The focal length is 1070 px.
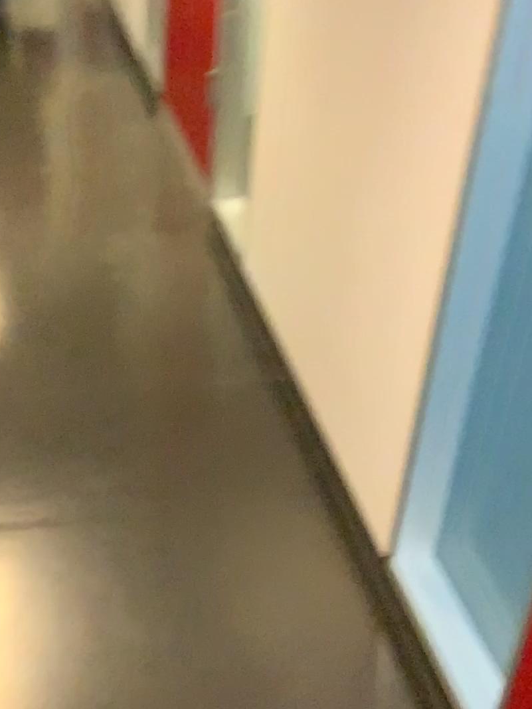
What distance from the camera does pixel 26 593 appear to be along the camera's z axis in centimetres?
202

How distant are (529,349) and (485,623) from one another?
18.4 inches

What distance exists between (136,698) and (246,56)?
5.85 feet

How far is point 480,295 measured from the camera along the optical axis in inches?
68.9

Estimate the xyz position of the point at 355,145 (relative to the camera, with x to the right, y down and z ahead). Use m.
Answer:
(0.18, -0.41, 2.09)

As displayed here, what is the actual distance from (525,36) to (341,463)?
1.02m

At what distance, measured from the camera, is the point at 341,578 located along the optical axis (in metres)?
2.14

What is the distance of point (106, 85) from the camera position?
4.75 meters

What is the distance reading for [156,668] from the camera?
1901 millimetres

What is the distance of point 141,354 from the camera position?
2806 mm

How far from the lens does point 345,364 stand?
2.19 m

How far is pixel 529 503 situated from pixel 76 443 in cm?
115

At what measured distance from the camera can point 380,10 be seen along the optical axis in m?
1.93

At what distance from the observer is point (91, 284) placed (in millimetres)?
3114

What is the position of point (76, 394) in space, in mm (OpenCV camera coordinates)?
(-464, 98, 2614)

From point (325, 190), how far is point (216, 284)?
960mm

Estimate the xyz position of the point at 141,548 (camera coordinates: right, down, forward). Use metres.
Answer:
(-0.25, 0.39, 2.16)

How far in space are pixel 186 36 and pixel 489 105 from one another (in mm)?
2247
